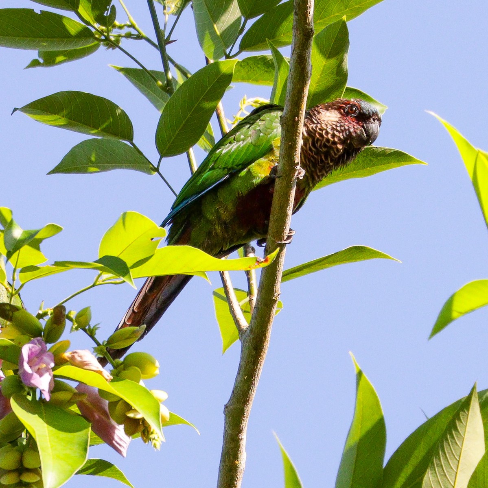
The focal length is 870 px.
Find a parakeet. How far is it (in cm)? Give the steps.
Pixel: (250, 186)
Endpoints: (117, 352), (363, 100)
Size in pixels = sqrt((363 - 117)**2 + (352 - 100)**2) = 352 px
Physical size ~ 21.5 cm
Distance = focal length * physical size / size in pixels = 870 * 21.5 / 352 = 53.1 cm
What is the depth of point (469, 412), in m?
0.319
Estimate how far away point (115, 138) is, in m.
0.458
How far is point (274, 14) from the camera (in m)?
0.465
